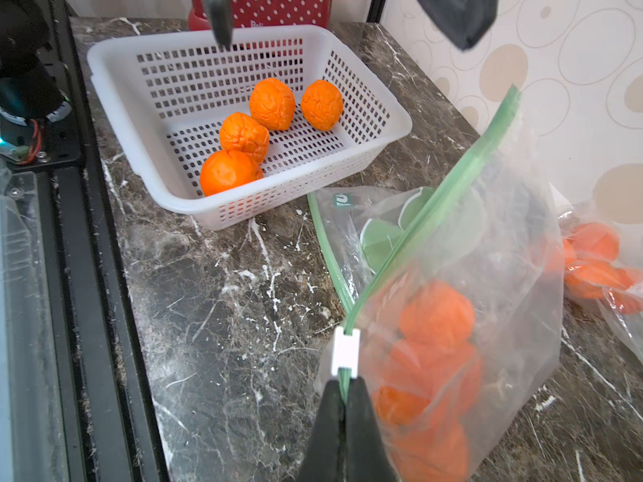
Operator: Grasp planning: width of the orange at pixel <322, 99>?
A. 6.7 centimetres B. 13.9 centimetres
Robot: A
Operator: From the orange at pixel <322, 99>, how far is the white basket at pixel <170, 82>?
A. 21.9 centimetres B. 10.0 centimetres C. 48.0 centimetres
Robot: A
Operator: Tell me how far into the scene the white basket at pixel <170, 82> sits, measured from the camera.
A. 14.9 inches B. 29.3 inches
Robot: A
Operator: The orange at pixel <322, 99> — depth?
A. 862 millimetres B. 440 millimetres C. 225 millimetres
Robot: B
